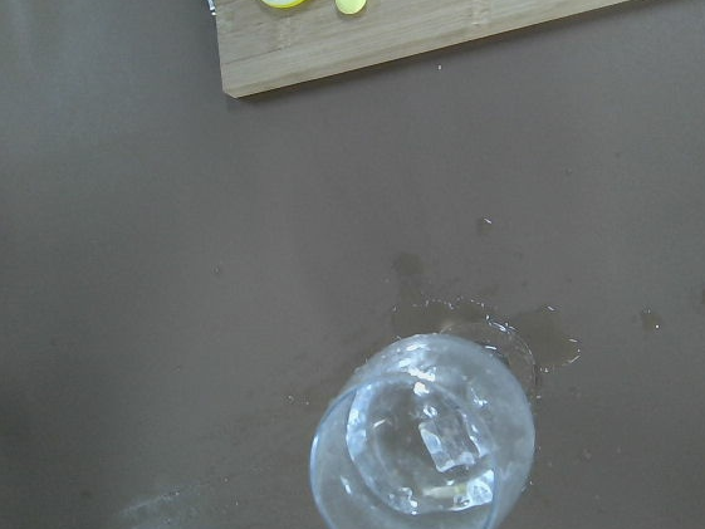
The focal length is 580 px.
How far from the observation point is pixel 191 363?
0.440 m

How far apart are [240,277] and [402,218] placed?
0.129 meters

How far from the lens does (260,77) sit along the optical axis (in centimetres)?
40.7

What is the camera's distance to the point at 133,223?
0.461 meters

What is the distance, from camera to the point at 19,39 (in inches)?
19.95

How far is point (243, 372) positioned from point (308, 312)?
6.8 centimetres

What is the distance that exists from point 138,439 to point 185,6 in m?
0.337

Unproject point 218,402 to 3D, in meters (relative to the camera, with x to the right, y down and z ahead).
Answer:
(-0.099, 0.102, 0.431)

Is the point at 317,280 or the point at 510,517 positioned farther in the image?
the point at 317,280

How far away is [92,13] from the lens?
0.480 metres

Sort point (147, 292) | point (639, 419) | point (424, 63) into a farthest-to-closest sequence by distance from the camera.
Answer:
point (147, 292) > point (424, 63) > point (639, 419)

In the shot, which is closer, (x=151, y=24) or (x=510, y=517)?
(x=510, y=517)

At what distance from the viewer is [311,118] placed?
412 millimetres

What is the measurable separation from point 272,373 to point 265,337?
0.026 meters

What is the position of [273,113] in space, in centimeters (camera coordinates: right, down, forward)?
(-5.8, -11.0, 42.2)

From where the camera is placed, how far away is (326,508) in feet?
0.647

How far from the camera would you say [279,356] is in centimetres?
41.6

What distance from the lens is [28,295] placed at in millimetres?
495

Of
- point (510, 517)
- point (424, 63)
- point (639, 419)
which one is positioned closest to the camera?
point (639, 419)

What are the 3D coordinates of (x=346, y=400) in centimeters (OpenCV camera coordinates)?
(-0.2, 4.6, 19.9)

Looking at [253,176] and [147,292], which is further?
[147,292]

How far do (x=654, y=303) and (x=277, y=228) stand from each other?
249 millimetres

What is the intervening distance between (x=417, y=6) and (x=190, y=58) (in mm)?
184
